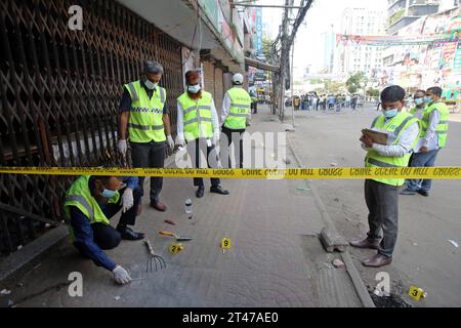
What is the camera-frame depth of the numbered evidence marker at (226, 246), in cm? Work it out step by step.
Edge pixels: (225, 237), (225, 253)
Real size across the line of sight ≈ 16.3 cm
Size in pixels = 253 - 237 = 16 px
Focal length ≈ 300 px
Depth = focal length · real size / size in pixels = 300 · 16.3 / 16 = 305.6 cm
